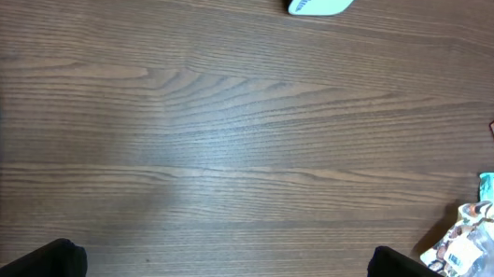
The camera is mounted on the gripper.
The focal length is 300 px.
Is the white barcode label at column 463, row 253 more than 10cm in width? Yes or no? No.
